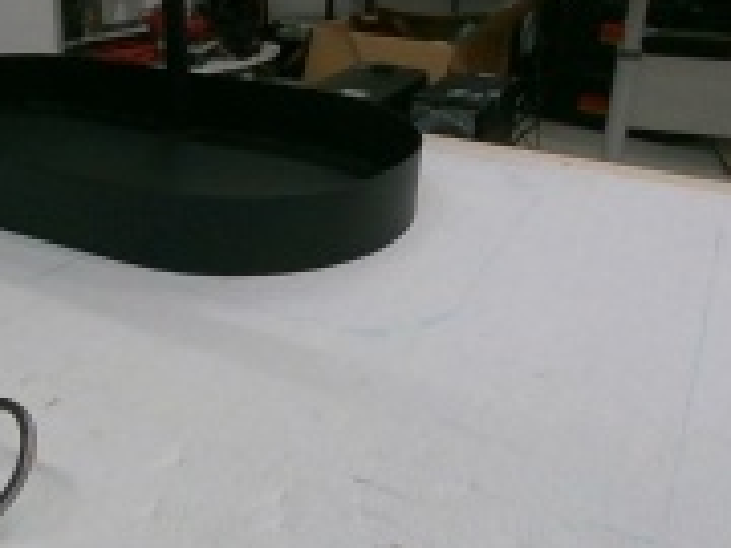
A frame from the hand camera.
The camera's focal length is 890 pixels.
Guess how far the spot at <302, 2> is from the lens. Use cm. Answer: 344.8 centimetres
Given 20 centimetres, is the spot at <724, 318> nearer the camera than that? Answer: no
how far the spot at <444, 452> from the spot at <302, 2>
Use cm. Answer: 342.3 centimetres
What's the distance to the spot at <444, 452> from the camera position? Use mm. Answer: 225 millimetres
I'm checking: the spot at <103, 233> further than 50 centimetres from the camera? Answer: no
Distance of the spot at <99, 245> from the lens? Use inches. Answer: 12.3 inches
